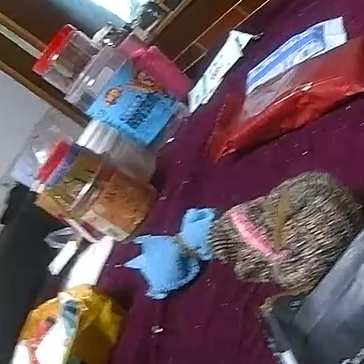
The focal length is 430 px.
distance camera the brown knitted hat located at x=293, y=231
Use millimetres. 186 mm.
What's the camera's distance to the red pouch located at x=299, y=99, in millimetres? 312 mm.
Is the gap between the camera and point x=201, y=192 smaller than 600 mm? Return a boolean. True
